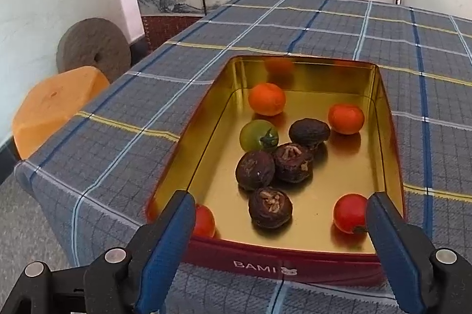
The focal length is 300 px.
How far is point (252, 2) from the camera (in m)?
0.687
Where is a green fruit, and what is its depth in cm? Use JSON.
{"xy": [259, 134], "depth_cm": 27.3}
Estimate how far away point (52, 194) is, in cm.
25.1
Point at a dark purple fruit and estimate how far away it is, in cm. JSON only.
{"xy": [271, 207], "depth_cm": 22.2}
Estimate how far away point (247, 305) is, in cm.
18.0
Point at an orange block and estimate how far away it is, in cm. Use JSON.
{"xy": [58, 96], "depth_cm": 70.3}
